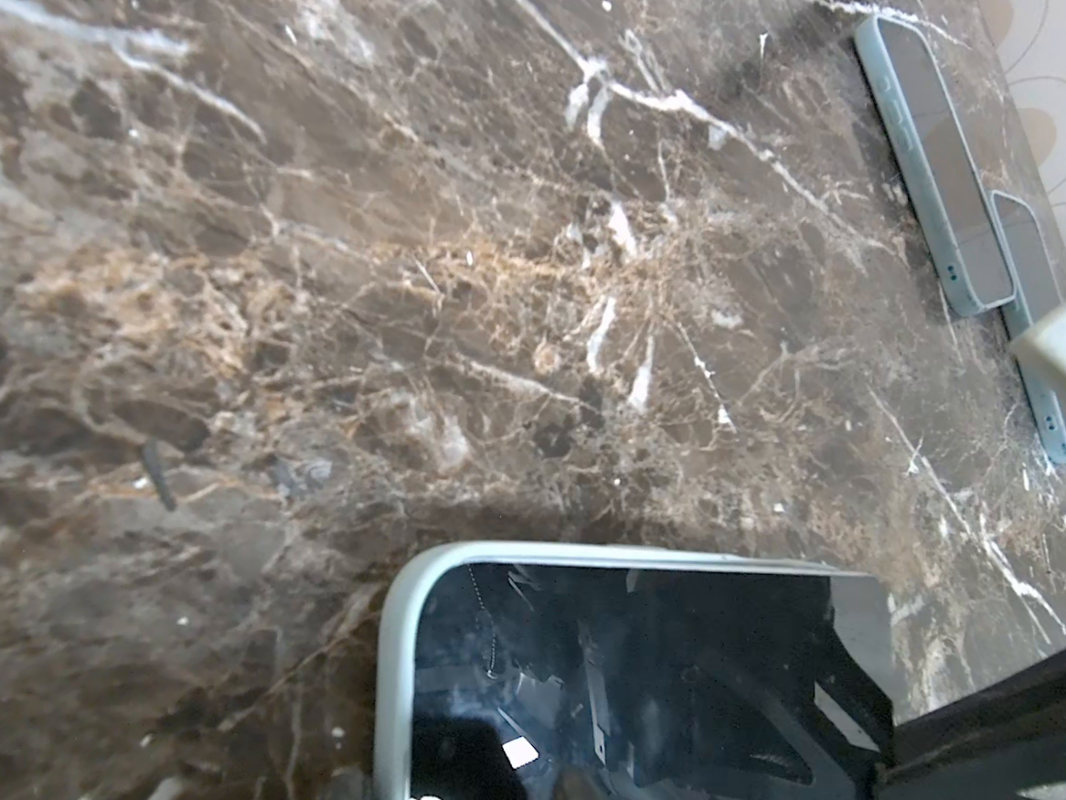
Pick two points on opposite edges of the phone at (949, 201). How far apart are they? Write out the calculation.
True size ~ 14.8 cm
Edges: (882, 15), (988, 309)
Size in pixels = sqrt((988 - 882)**2 + (309 - 15)**2) = 313 px
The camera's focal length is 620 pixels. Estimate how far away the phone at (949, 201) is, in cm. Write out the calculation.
Distance from the camera = focal length * true size / size in pixels = 620 * 14.8 / 313 = 29.3 cm
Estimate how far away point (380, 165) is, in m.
0.132
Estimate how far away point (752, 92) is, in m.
0.238
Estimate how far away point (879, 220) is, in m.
0.279
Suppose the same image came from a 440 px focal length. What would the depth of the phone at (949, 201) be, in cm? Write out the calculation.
Distance from the camera = focal length * true size / size in pixels = 440 * 14.8 / 313 = 20.8 cm
